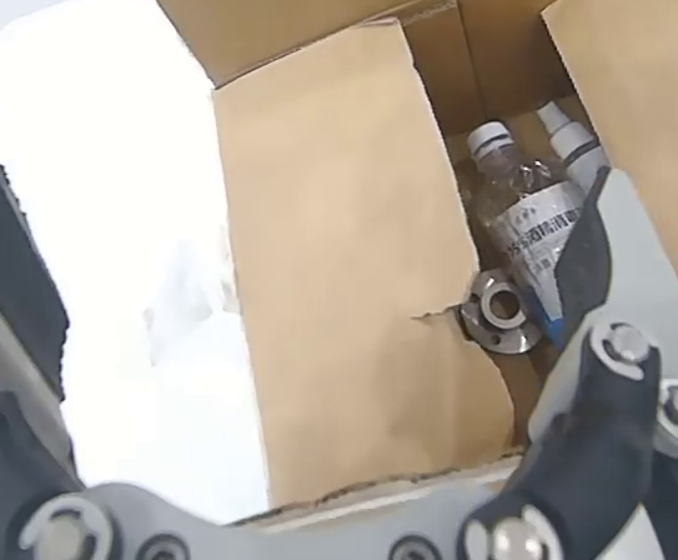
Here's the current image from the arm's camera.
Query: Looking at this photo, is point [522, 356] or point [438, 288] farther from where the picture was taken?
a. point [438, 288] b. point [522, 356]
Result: b
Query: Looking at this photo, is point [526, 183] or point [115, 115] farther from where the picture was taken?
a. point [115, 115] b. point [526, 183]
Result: a
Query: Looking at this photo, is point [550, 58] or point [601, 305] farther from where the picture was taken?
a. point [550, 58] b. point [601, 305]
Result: a
